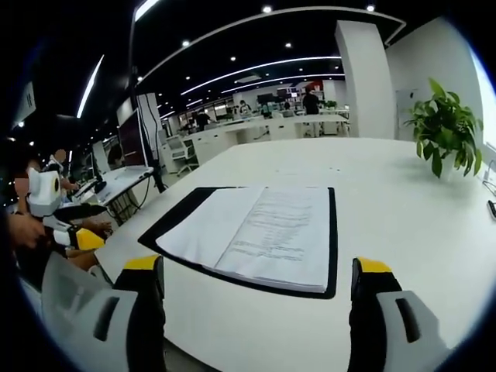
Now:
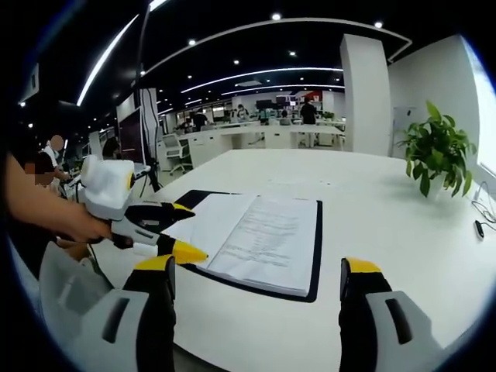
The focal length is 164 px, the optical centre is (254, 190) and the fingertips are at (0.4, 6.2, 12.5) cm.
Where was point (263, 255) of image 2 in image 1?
[275, 249]
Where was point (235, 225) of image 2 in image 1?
[243, 219]
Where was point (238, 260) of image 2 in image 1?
[248, 256]
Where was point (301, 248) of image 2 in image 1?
[315, 239]
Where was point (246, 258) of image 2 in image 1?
[256, 254]
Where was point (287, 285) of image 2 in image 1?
[302, 281]
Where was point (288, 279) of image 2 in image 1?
[303, 274]
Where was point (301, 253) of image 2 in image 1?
[316, 244]
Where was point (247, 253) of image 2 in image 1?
[257, 249]
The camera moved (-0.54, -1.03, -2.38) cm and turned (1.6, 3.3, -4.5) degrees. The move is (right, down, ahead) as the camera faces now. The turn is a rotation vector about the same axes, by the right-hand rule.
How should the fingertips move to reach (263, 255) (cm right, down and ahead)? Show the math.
In image 1: (275, 249)
Lens distortion: small
With the camera's turn undone = (275, 249) rotated by (-1.6, -3.3, 4.5) degrees = (261, 255)
Parallax in x = 261 − 263 = -2 px, too small to triangulate
Estimated depth ≈ 29.0 cm
Right of the camera ≈ 1.7 cm
Down from the camera ≈ 12.1 cm
From the fingertips = (right, down, depth) − fingertips = (1.7, 12.1, 29.0) − (0.4, 6.2, 12.5) = (1.3, 5.9, 16.5) cm
Between the fingers? no
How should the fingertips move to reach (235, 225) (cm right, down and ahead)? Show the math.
In image 1: (243, 219)
Lens distortion: small
With the camera's turn undone = (243, 219) rotated by (-1.6, -3.3, 4.5) degrees = (231, 223)
Parallax in x = 231 − 235 = -4 px, too small to triangulate
Estimated depth ≈ 38.8 cm
Right of the camera ≈ -4.7 cm
Down from the camera ≈ 8.4 cm
From the fingertips = (right, down, depth) − fingertips = (-4.7, 8.4, 38.8) − (0.4, 6.2, 12.5) = (-5.1, 2.2, 26.3) cm
Between the fingers? no
